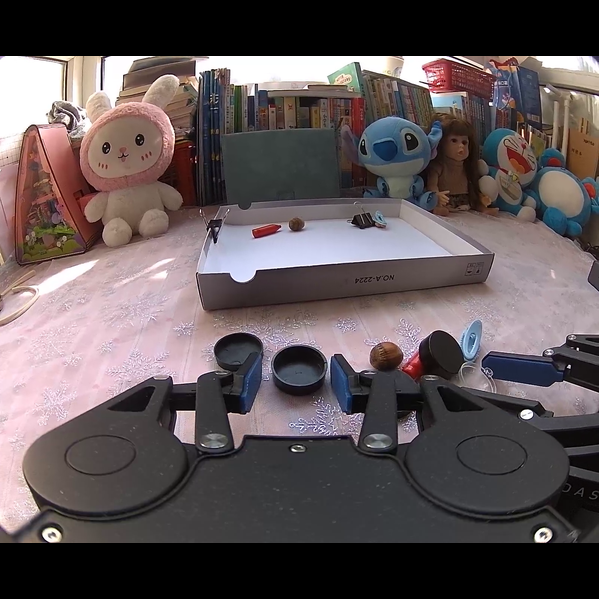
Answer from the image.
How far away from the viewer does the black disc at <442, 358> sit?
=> Approximately 15.6 cm.
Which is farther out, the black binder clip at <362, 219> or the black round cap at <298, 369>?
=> The black binder clip is further.
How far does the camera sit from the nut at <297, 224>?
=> Around 37.9 cm.
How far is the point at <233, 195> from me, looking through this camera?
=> 48.1 cm or so.
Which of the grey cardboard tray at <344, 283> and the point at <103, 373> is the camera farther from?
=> It would be the grey cardboard tray at <344, 283>.
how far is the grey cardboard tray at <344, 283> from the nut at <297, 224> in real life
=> Looks like 17.3 cm.
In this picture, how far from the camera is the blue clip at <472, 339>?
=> Approximately 17.8 cm.
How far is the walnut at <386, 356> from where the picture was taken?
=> It's about 16.5 cm away.
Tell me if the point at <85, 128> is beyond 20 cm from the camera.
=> yes
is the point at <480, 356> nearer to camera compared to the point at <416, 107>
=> yes
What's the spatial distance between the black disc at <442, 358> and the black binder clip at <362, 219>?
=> Estimated: 28.5 cm.
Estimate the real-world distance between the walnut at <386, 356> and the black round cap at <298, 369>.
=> That's roughly 5.5 cm.
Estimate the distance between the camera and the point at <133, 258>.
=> Approximately 32.3 cm.
